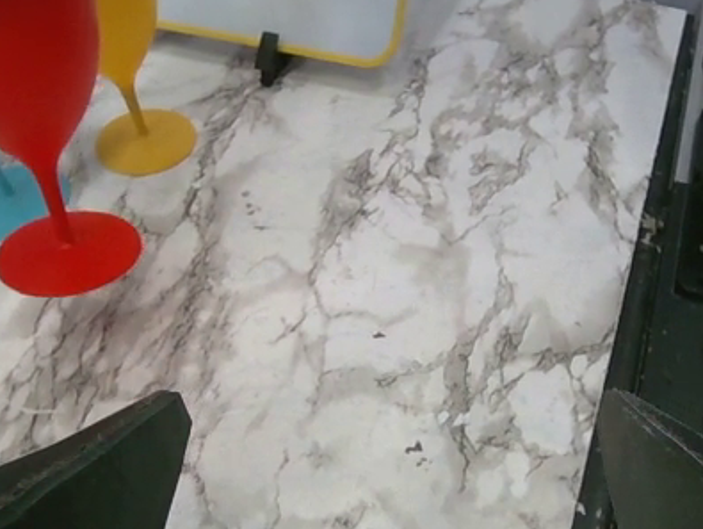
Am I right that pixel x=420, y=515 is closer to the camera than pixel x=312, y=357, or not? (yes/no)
Yes.
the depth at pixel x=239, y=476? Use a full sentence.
Looking through the camera, pixel x=239, y=476 is about 37.9cm away.
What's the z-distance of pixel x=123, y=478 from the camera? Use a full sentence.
Along the camera's viewing axis, pixel x=123, y=478 is 12.0cm out.
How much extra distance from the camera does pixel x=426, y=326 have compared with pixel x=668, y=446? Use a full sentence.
How much farther pixel x=426, y=326 is than pixel x=668, y=446 from the camera: 33.2cm.
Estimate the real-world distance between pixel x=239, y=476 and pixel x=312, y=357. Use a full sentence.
The real-world distance between pixel x=239, y=476 and pixel x=312, y=357 is approximately 8.4cm.
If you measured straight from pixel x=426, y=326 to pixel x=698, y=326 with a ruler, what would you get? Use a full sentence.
The straight-line distance between pixel x=426, y=326 and pixel x=698, y=326 is 17.5cm.
